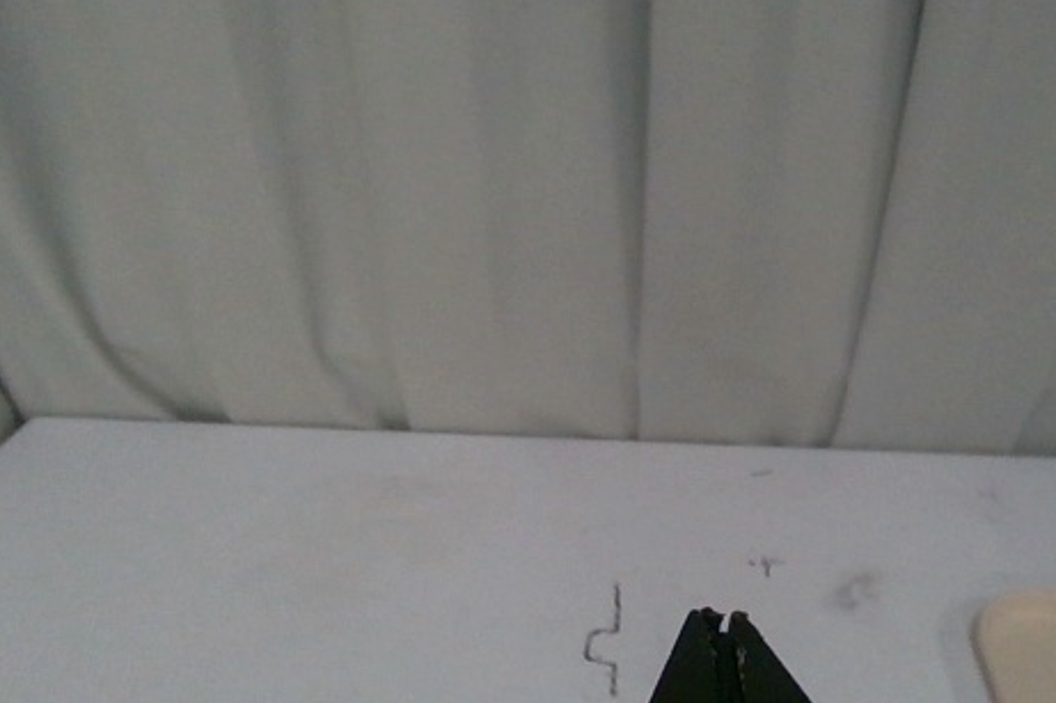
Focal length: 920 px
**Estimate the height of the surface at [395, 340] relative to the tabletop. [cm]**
8.0cm

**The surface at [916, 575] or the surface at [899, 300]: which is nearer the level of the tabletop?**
the surface at [916, 575]

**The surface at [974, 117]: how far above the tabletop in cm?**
21.7cm

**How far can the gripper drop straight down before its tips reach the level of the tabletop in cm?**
24.8cm

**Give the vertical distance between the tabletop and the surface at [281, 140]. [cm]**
19.6cm

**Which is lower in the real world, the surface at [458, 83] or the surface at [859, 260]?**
the surface at [859, 260]

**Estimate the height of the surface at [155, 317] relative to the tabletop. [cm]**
8.4cm

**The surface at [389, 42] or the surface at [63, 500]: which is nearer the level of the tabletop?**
the surface at [63, 500]

